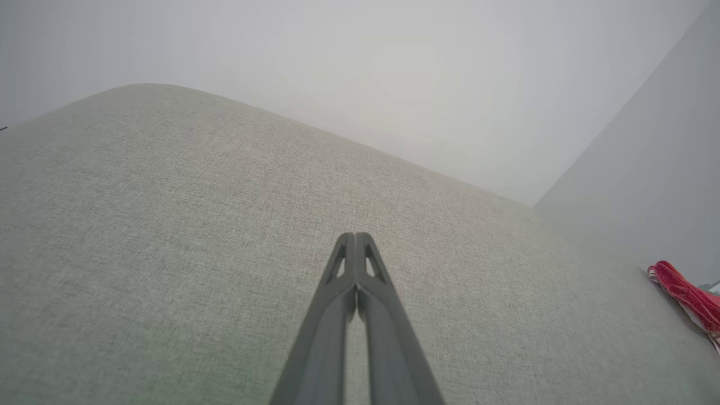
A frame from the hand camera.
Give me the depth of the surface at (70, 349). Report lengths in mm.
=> 131
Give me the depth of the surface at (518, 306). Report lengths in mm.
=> 256
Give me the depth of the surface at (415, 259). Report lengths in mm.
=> 257
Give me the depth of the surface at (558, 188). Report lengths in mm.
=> 708
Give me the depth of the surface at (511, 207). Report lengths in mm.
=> 440
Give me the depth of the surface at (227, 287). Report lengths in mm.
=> 183
